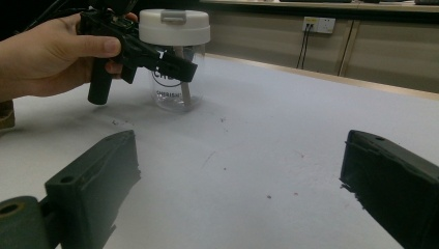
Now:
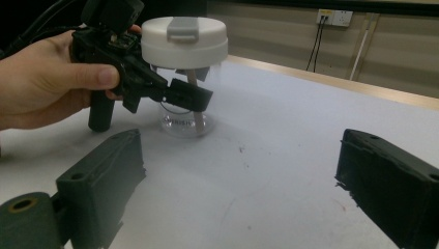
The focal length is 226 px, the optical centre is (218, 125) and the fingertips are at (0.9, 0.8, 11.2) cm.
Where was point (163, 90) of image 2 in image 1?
[156, 60]
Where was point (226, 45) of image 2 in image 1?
[208, 29]
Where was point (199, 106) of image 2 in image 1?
[186, 75]
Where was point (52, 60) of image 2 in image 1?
[63, 33]
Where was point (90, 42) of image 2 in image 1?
[96, 19]
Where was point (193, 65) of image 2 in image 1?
[182, 42]
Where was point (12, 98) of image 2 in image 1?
[29, 62]
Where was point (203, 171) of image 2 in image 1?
[189, 134]
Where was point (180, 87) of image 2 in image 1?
[170, 59]
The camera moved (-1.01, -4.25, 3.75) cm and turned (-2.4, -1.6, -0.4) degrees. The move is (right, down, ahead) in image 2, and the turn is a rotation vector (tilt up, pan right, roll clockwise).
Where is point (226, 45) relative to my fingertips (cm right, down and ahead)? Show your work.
Match in image 1: (208, 29)
Lens distortion: small
Corrected for the turn = (208, 29) rotated by (2.4, 1.6, 0.4) degrees = (215, 18)
Parallax in y = 18 − 45 = -27 px
Pixels from centre = 18 − 125 = -107 px
Depth = (focal length × move down − pixels from centre × move ahead) / parallax = (226 × (-4.25) − (-107) × 3.75) / (-27) = (-960.5 − (-401.25)) / (-27) = -559.25 / (-27) = 20.7 cm
Right of the camera = (x − centre x) × depth / focal length = (226 − 218) × 20.7 / 226 = 0.7 cm
Down from the camera = (y − centre y) × depth / focal length = (45 − 125) × 20.7 / 226 = -7.3 cm
From the fingertips = (right, down, depth) − fingertips = (0.7, -7.3, 20.7) − (0.9, 0.8, 11.2) = (-0.2, -8.1, 9.5) cm
Is that point where the fingertips would close? no
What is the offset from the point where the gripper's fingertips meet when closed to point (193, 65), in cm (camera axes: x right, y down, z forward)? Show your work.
Match in image 1: (182, 42)
Lens distortion: small
Corrected for the turn = (182, 42) rotated by (2.4, 1.6, 0.4) degrees = (189, 31)
Parallax in y = 31 − 65 = -34 px
Pixels from centre = 31 − 125 = -94 px
Depth = (focal length × move down − pixels from centre × move ahead) / parallax = (226 × (-4.25) − (-94) × 3.75) / (-34) = (-960.5 − (-352.5)) / (-34) = -608 / (-34) = 17.9 cm
Right of the camera = (x − centre x) × depth / focal length = (193 − 218) × 17.9 / 226 = -2.0 cm
Down from the camera = (y − centre y) × depth / focal length = (65 − 125) × 17.9 / 226 = -4.8 cm
From the fingertips = (right, down, depth) − fingertips = (-2.0, -4.8, 17.9) − (0.9, 0.8, 11.2) = (-2.9, -5.6, 6.7) cm
Is that point where the fingertips would close? no
